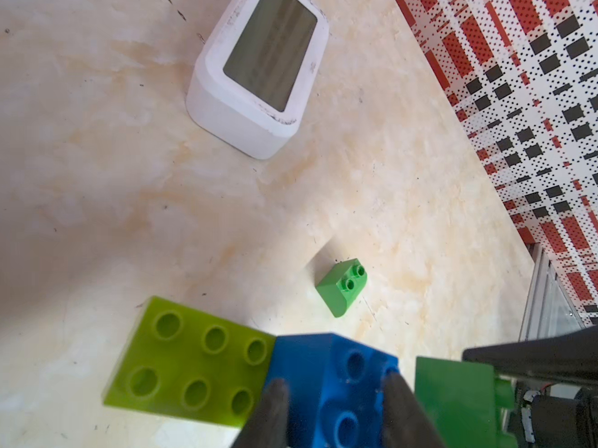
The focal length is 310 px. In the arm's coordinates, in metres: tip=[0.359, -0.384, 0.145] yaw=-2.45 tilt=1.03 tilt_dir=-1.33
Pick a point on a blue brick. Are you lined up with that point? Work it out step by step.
Blue brick: at (337, 399)
Spot straight below the gripper: (333, 393)
Gap right in the picture ≈ -0.003 m
Gap up in the picture ≈ 0.000 m
Picture right, in the arm's axes = (cos(yaw), sin(yaw)) = (cos(-2.45), sin(-2.45)) = (-0.770, -0.638)
Picture up, in the arm's axes = (-sin(yaw), cos(yaw)) = (0.638, -0.770)
Move = gap right * picture right + gap up * picture up = -0.003 * (-0.770, -0.638) + 0.000 * (0.638, -0.770) = (0.002, 0.002) m
New position = tip + move = (0.359, -0.384) + (0.002, 0.002) = (0.361, -0.382) m
Distance to move = sqrt(0.002^2 + 0.002^2) = 0.003 m
Lined up (within 0.02 m)? 0.003 < 0.02, so yes
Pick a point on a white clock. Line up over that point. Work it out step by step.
White clock: at (256, 60)
Spot straight below the gripper: (333, 393)
Gap right in the picture ≈ -0.015 m
Gap up in the picture ≈ 0.192 m
Picture right, in the arm's axes = (cos(yaw), sin(yaw)) = (cos(-2.45), sin(-2.45)) = (-0.770, -0.638)
Picture up, in the arm's axes = (-sin(yaw), cos(yaw)) = (0.638, -0.770)
Move = gap right * picture right + gap up * picture up = -0.015 * (-0.770, -0.638) + 0.192 * (0.638, -0.770) = (0.134, -0.138) m
New position = tip + move = (0.359, -0.384) + (0.134, -0.138) = (0.493, -0.522) m
Distance to move = sqrt(0.134^2 + (-0.138)^2) = 0.192 m
Lined up before moving (within 0.02 m)? 0.192 >= 0.02, so no
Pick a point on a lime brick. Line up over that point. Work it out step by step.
Lime brick: at (190, 366)
Spot straight below the gripper: (333, 393)
Gap right in the picture ≈ -0.038 m
Gap up in the picture ≈ 0.008 m
Picture right, in the arm's axes = (cos(yaw), sin(yaw)) = (cos(-2.45), sin(-2.45)) = (-0.770, -0.638)
Picture up, in the arm's axes = (-sin(yaw), cos(yaw)) = (0.638, -0.770)
Move = gap right * picture right + gap up * picture up = -0.038 * (-0.770, -0.638) + 0.008 * (0.638, -0.770) = (0.034, 0.018) m
New position = tip + move = (0.359, -0.384) + (0.034, 0.018) = (0.393, -0.366) m
Distance to move = sqrt(0.034^2 + 0.018^2) = 0.038 m
Lined up before moving (within 0.02 m)? 0.038 >= 0.02, so no
